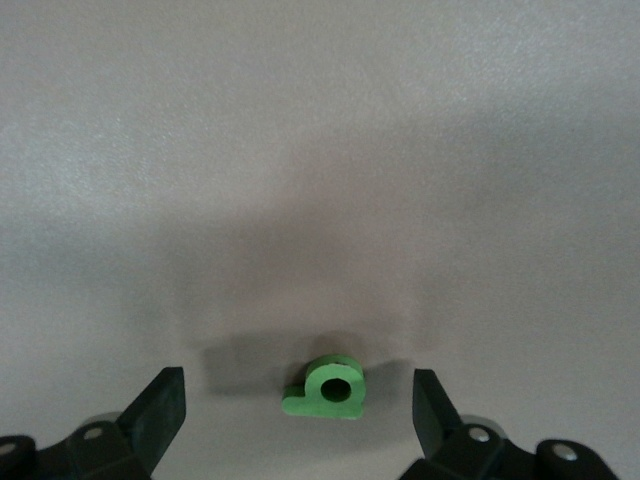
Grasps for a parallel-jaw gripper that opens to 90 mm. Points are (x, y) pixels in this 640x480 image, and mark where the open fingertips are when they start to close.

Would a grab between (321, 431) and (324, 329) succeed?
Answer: Yes

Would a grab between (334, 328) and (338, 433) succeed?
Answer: Yes

